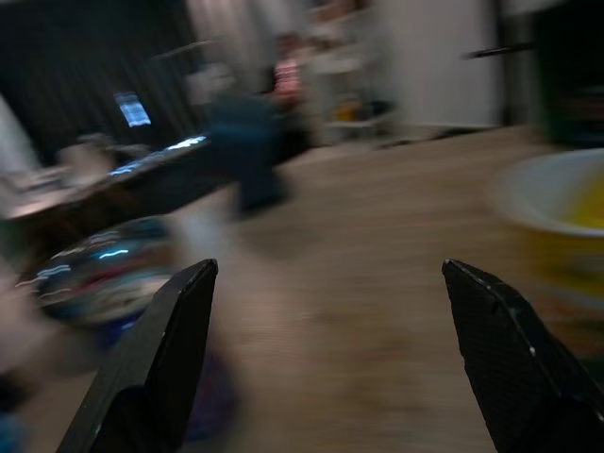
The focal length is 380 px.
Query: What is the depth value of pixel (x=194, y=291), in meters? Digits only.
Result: 0.088
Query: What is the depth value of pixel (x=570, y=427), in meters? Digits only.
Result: 0.061
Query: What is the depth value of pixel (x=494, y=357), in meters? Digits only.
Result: 0.079
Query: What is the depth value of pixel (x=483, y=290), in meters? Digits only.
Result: 0.084
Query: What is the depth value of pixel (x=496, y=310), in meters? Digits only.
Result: 0.079
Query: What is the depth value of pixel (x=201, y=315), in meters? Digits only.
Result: 0.092
